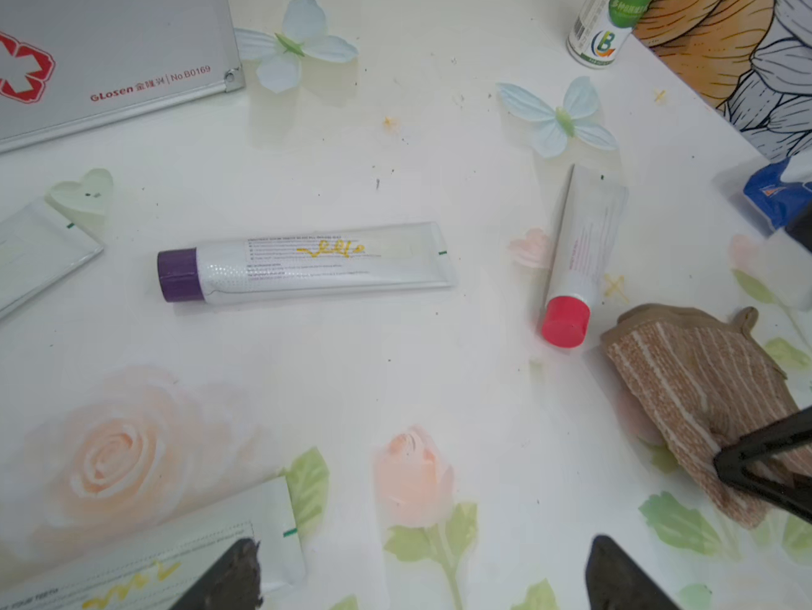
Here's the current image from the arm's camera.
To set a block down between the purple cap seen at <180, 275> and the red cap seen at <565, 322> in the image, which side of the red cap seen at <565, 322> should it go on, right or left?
left
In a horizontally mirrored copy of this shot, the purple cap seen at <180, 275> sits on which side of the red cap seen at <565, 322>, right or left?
right
